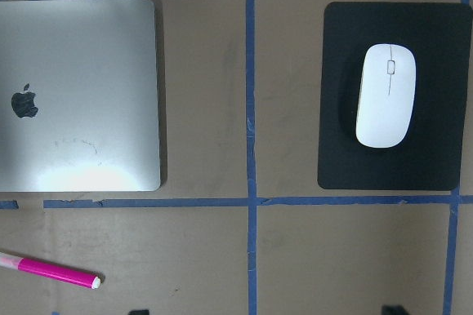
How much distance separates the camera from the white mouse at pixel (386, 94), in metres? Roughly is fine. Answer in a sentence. The estimated depth of the white mouse at pixel (386, 94) from the camera is 0.41 m.
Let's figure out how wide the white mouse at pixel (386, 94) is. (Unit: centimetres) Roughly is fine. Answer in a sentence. The width of the white mouse at pixel (386, 94) is 6 cm.
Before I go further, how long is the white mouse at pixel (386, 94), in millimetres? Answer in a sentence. Taking its longest dimension, the white mouse at pixel (386, 94) measures about 111 mm.
